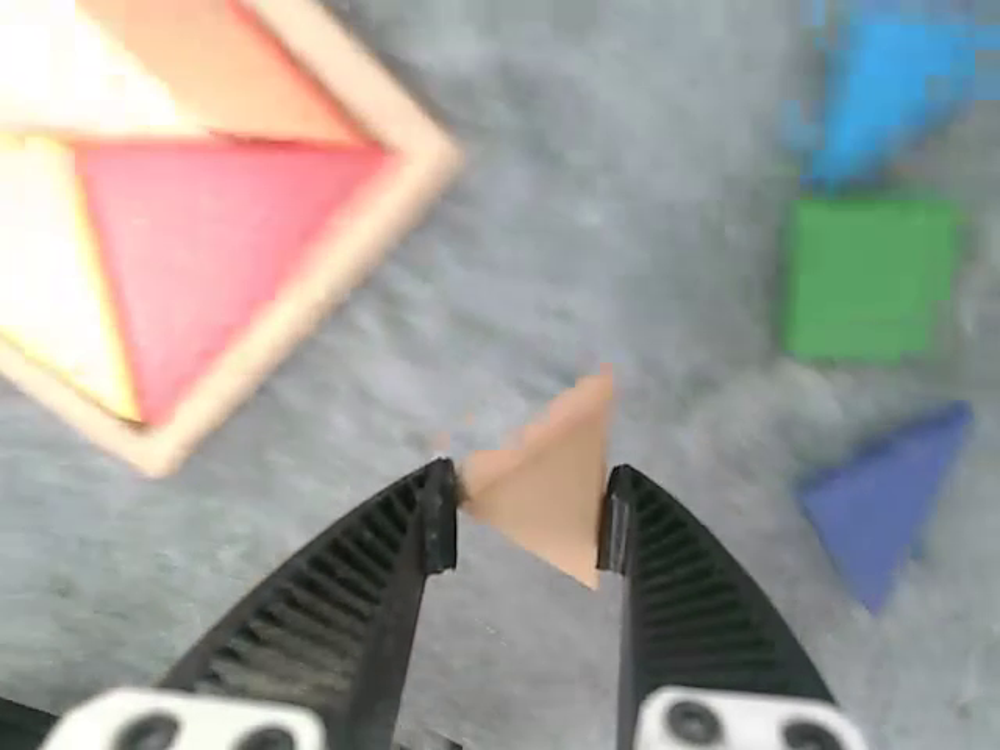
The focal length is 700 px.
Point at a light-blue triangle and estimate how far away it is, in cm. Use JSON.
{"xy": [883, 86], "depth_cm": 14.8}
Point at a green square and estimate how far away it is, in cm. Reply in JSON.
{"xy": [867, 280], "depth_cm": 16.4}
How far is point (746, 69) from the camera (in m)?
0.154
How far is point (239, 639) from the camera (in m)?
0.079
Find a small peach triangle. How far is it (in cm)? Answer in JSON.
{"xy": [547, 471], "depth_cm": 13.1}
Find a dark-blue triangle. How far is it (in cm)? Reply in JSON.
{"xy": [883, 492], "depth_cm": 19.1}
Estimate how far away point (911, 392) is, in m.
0.185
